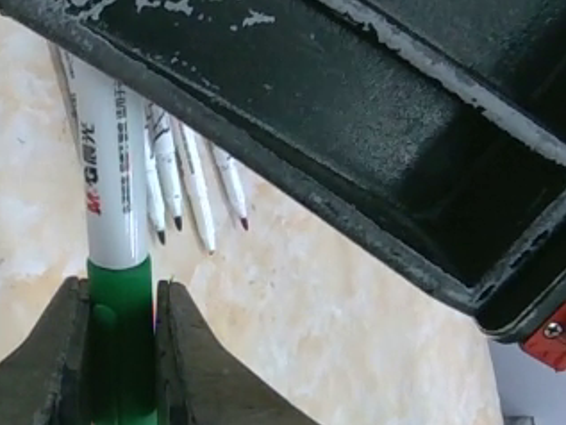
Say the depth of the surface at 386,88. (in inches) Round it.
4 inches

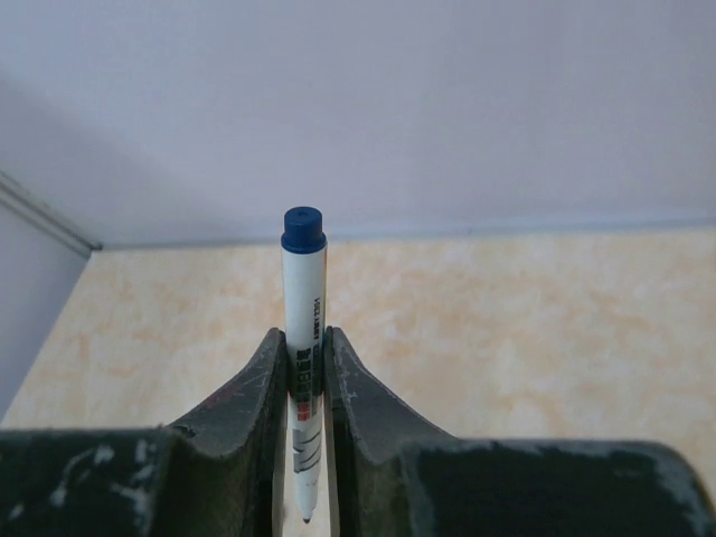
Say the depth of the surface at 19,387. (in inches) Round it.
27 inches

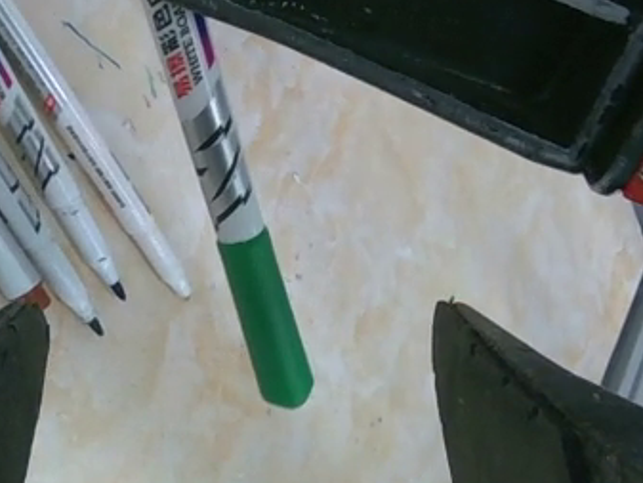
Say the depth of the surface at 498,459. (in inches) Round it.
4 inches

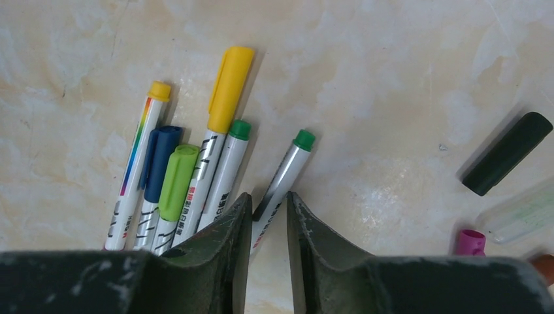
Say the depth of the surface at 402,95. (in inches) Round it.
5 inches

